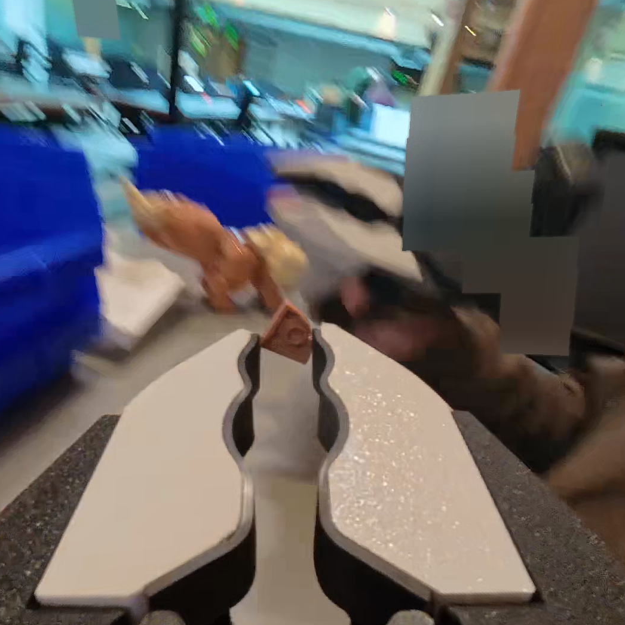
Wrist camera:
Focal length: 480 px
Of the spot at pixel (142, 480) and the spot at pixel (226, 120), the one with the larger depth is the spot at pixel (226, 120).
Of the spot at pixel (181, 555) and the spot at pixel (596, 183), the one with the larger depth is the spot at pixel (596, 183).
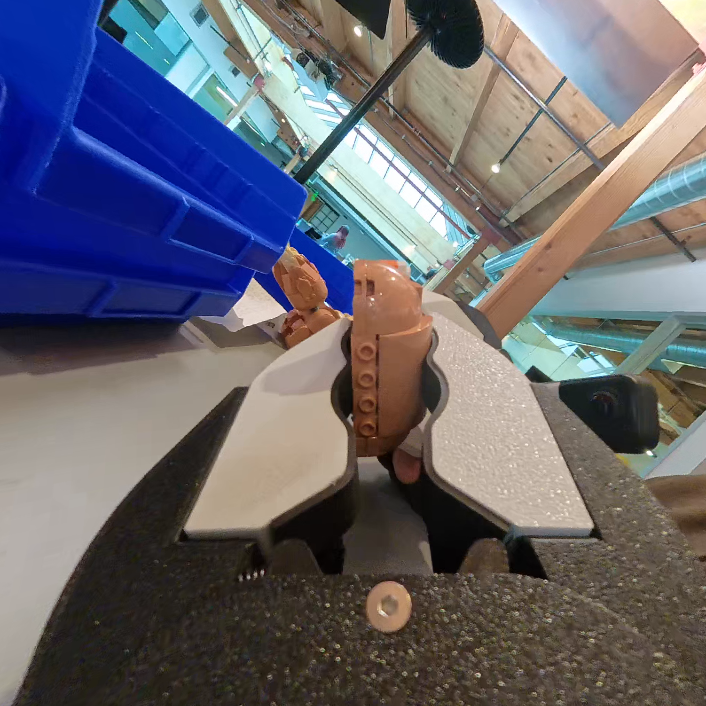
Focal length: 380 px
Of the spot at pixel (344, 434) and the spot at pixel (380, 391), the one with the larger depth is the spot at pixel (380, 391).
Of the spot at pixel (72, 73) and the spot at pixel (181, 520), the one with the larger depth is the spot at pixel (72, 73).
